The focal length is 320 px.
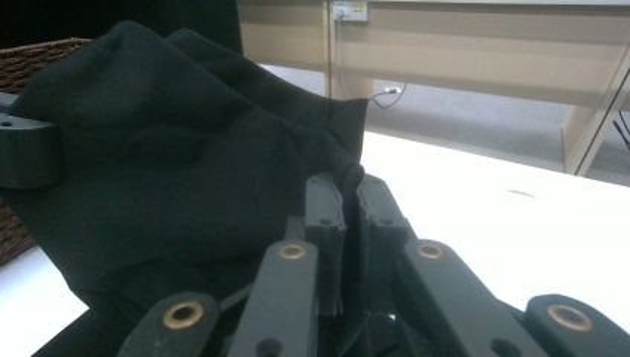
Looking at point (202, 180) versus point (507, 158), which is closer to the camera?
point (202, 180)

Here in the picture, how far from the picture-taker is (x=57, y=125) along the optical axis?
112mm

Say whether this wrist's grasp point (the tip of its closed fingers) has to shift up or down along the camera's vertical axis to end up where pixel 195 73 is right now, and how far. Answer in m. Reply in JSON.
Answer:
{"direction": "up", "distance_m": 0.044}

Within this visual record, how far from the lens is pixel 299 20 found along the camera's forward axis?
1.642 meters

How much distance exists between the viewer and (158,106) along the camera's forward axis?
0.355 ft

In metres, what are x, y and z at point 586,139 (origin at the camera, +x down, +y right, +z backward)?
(-0.162, 1.108, -1.309)

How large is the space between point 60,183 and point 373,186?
97mm

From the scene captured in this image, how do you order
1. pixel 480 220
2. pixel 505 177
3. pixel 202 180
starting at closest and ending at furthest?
pixel 202 180, pixel 480 220, pixel 505 177

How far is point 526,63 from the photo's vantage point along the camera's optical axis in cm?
127.4

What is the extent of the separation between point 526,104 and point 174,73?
241.9 centimetres

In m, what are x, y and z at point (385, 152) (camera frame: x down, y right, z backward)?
(-0.035, 0.095, -0.435)

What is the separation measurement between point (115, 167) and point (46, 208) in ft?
0.076

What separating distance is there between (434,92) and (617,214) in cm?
215.1

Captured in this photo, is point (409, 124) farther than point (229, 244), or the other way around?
point (409, 124)

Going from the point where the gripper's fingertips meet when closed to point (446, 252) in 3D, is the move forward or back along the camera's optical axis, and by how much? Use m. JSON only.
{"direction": "back", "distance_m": 0.043}

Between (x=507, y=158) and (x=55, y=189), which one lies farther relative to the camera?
(x=507, y=158)

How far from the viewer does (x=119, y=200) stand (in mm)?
110

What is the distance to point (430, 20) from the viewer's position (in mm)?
1361

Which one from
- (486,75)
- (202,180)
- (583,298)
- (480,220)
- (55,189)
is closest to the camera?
(55,189)

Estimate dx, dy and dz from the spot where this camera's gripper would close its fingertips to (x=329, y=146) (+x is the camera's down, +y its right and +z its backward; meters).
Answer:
(-0.019, -0.003, -0.012)

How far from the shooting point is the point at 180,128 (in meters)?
0.115

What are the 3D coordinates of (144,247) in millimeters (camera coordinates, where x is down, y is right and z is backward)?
(25, -62, -117)

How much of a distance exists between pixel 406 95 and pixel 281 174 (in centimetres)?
230.5

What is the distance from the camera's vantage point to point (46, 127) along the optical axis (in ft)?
0.349

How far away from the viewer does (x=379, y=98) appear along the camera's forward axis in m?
2.239

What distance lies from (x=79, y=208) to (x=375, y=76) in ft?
5.405

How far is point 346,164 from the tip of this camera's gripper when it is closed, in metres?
0.012
